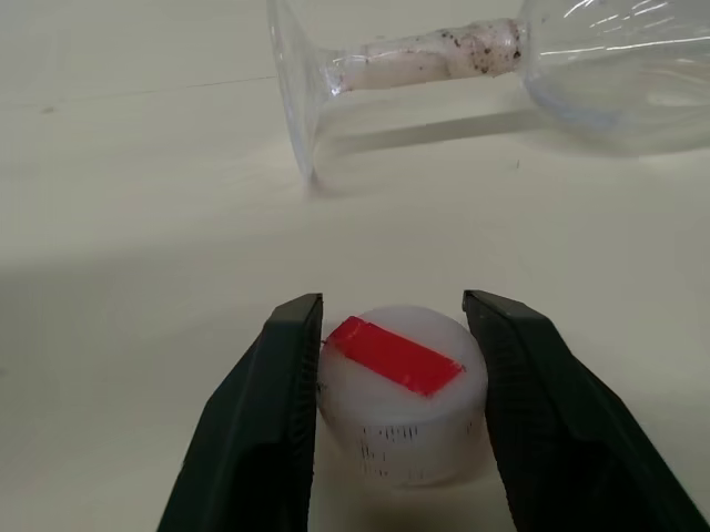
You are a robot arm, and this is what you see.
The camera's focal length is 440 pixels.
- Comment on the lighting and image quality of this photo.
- The lighting is soft and rather dim, with faint shadows, and the image looks slightly soft and grainy.
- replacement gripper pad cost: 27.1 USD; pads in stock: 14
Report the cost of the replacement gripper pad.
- The replacement gripper pad costs 27.1 USD.
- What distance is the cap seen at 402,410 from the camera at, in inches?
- 3 inches
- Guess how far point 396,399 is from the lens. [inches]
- 3 inches
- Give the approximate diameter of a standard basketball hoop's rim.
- A standard basketball hoop's rim is about 46 centimetres (18 inches) in diameter.
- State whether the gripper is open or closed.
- The gripper is partly open, with its fingers on either side of a white round object.
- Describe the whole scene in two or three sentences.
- Two dark gripper fingers are positioned on either side of a white, round, cap-like object with a strip of red on its top. Behind it, a clear stemmed glass lies on its side on a pale surface, with a whitish, speckled wrapping around its stem.
